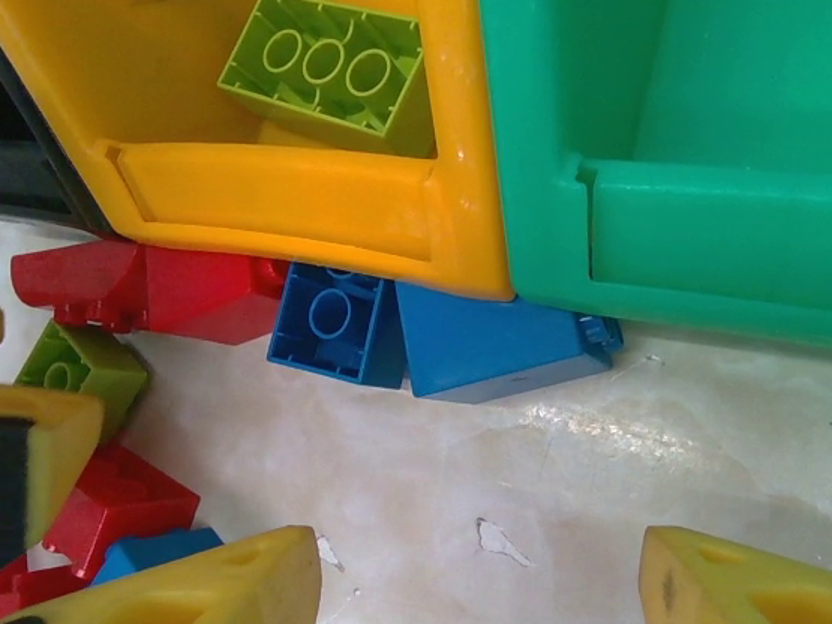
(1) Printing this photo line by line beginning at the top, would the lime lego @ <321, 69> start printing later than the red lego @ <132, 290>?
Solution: no
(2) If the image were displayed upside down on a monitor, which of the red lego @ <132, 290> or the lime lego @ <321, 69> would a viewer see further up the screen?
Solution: the red lego
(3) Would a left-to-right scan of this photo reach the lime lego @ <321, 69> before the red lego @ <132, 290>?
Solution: no
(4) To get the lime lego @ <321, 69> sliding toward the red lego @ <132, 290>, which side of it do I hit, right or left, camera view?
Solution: right
